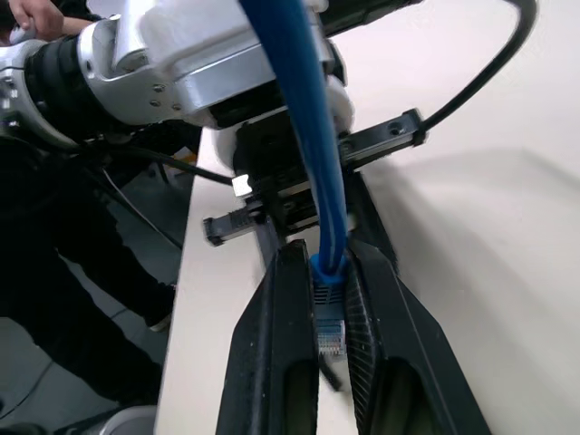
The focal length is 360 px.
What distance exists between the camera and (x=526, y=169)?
0.647 feet

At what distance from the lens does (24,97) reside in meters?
0.18

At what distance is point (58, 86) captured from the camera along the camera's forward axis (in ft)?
0.60

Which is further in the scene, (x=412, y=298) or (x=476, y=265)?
(x=476, y=265)

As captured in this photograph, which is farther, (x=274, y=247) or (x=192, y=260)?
(x=192, y=260)

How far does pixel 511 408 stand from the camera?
0.411ft

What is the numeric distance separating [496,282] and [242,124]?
0.13 m

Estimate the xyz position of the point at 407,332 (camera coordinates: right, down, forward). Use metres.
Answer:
(0.021, 0.020, 0.062)

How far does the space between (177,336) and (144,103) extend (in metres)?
0.13

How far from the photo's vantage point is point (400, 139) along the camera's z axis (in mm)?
141

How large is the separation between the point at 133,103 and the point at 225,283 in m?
0.11

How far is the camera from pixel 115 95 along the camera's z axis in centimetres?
18.1

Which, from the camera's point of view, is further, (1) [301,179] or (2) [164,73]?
(1) [301,179]

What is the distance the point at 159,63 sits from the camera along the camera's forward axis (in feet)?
0.31

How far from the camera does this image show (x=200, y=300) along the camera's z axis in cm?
21.4

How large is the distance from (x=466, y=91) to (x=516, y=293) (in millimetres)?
88

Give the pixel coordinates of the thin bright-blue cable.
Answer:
(313, 154)

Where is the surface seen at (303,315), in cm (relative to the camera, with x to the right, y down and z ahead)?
(0.3, 1.8, 6.5)
